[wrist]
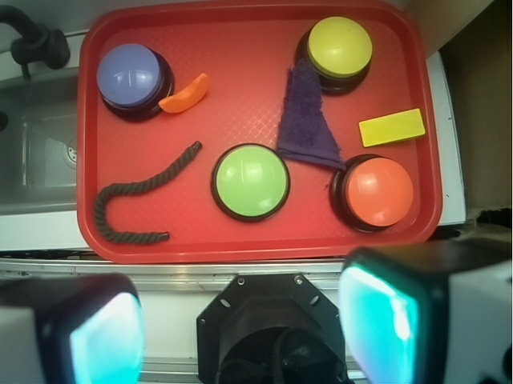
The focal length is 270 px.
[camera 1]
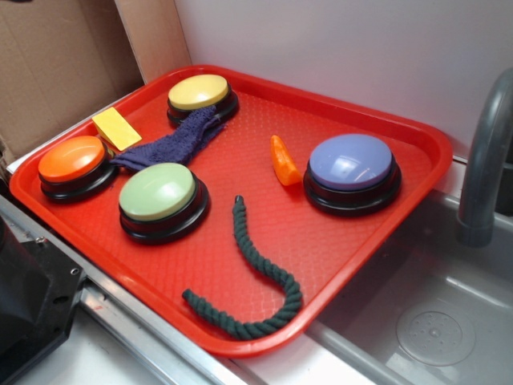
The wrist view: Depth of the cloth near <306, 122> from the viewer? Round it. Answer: 11 in
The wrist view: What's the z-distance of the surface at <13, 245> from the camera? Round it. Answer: 12 in
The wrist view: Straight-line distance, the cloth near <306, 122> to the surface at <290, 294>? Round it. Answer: 7 in
